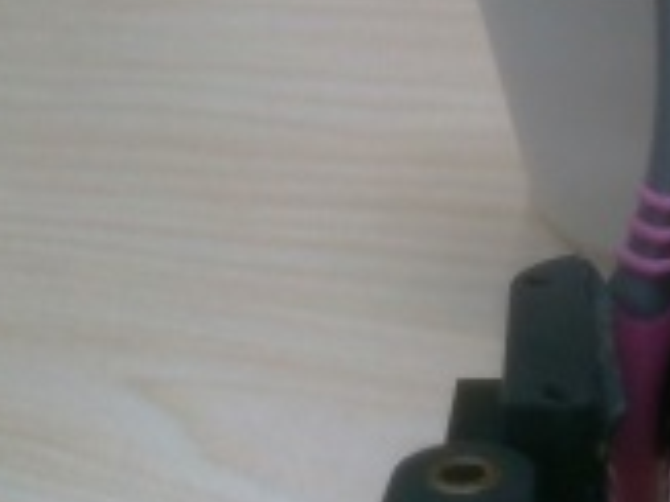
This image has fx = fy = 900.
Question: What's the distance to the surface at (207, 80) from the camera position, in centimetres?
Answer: approximately 33.9cm

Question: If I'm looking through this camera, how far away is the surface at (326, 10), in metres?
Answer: approximately 0.343m

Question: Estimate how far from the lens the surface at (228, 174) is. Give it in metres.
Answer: approximately 0.307m

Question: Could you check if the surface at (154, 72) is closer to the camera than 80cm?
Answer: yes

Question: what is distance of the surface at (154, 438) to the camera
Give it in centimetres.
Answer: approximately 25.4cm

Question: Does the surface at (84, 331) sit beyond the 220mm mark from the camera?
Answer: yes

